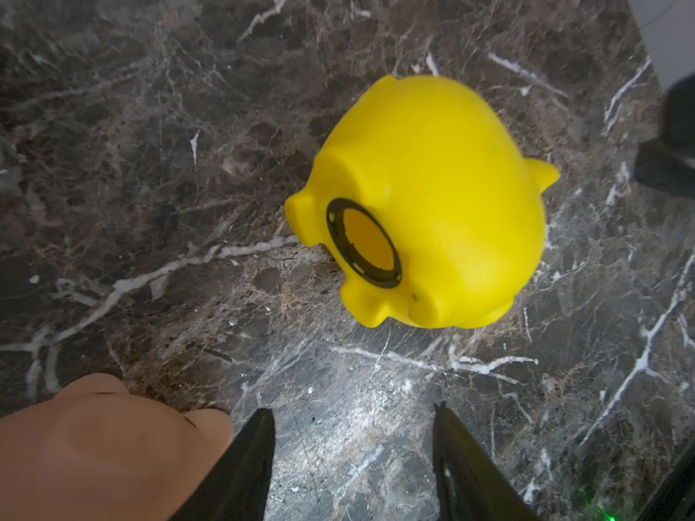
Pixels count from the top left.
Question: Tell me the horizontal and vertical moves to align the end effector with the yellow rounded plastic piggy bank. Answer in mm.
Answer: 23 mm right and 59 mm up.

Question: If the gripper moves 20 mm in the direction it points, is it still short of the yellow rounded plastic piggy bank, or not? Write 1 for yes and 0 for no.
Answer: 1

